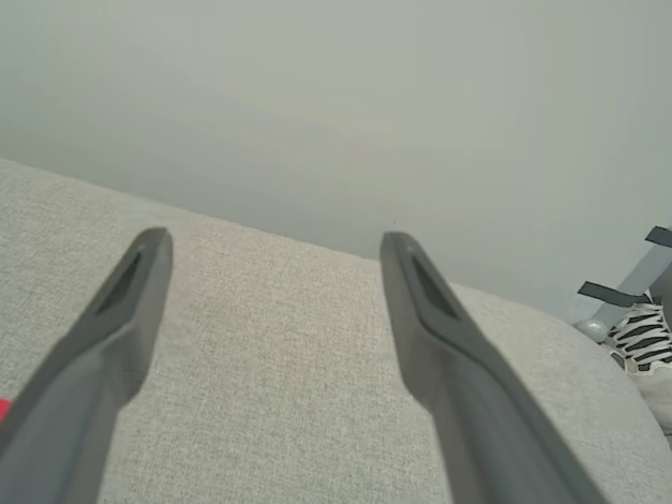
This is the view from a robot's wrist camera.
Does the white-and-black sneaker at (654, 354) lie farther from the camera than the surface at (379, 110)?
Yep.
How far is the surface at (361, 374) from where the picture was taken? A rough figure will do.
That's 34cm.
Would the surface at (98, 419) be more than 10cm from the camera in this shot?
Nope.
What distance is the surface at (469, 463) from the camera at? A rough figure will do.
About 7cm.
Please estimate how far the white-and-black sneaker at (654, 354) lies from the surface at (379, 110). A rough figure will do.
roughly 52cm
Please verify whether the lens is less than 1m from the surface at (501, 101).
Yep.
